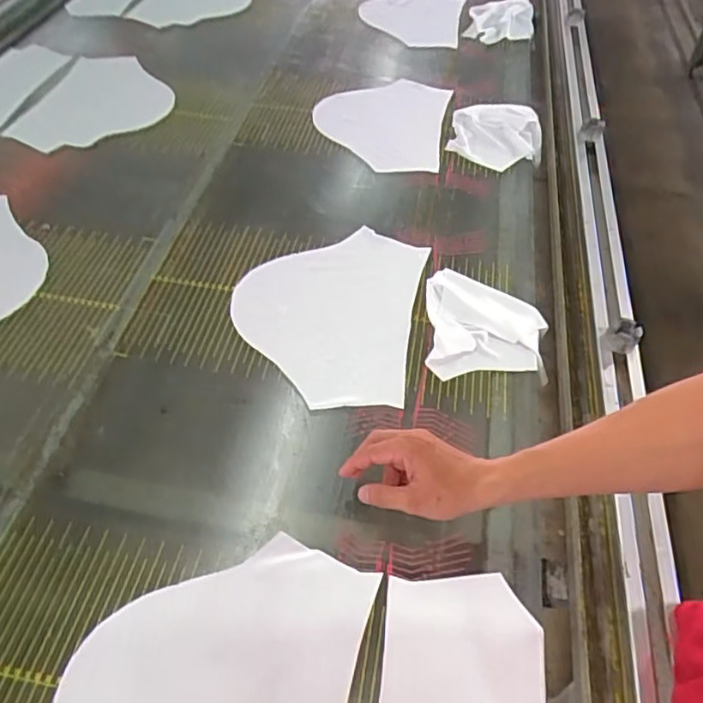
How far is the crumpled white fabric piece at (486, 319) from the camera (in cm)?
78.3
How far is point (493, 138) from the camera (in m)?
1.084
